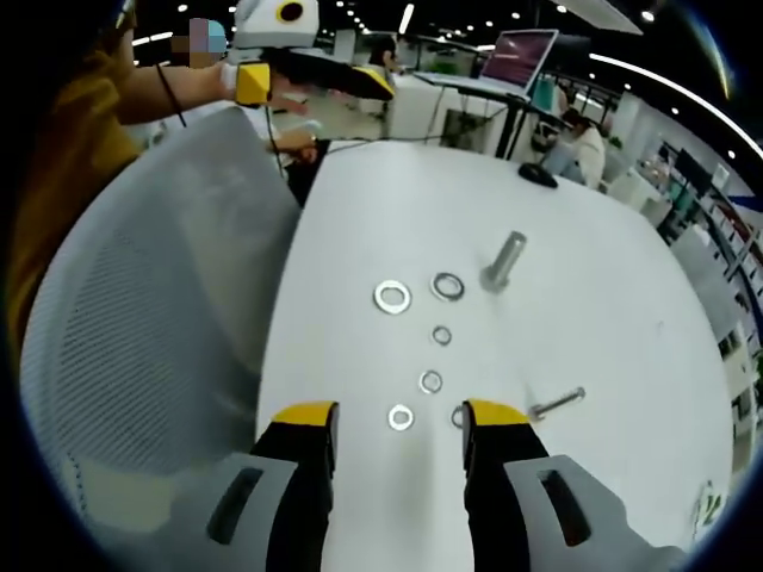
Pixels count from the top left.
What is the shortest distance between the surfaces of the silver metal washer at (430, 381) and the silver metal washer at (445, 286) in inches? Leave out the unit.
2.9

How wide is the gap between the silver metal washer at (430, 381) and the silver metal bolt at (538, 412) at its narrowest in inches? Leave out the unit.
3.3

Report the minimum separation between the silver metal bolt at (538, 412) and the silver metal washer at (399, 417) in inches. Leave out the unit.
4.0

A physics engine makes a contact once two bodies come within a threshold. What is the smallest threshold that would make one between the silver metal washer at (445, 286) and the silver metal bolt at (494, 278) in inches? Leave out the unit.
0.9

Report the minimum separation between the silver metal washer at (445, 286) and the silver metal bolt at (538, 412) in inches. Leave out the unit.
4.9

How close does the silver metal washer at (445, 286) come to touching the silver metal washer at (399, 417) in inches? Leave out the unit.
4.2

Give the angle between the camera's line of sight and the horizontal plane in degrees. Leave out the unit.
51

